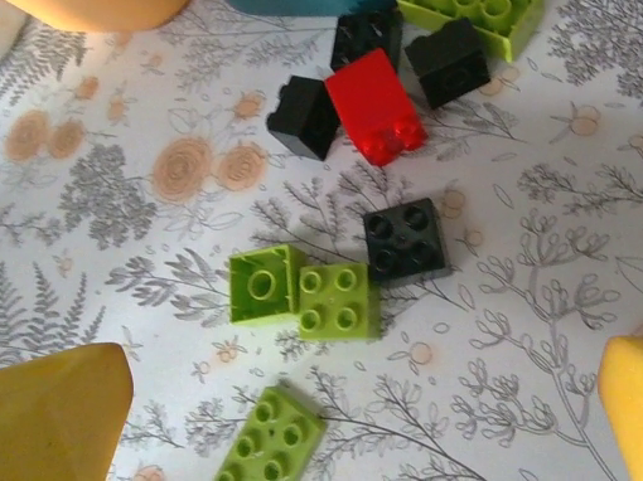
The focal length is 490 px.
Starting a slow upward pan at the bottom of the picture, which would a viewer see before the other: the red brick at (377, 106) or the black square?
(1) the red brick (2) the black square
2
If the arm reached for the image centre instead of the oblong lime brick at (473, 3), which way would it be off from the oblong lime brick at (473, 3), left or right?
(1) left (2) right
1
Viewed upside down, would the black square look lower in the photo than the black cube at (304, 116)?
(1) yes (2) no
2
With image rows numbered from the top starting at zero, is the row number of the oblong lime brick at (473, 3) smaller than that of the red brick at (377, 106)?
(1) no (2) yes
2
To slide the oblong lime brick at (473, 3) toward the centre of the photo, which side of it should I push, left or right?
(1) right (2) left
1
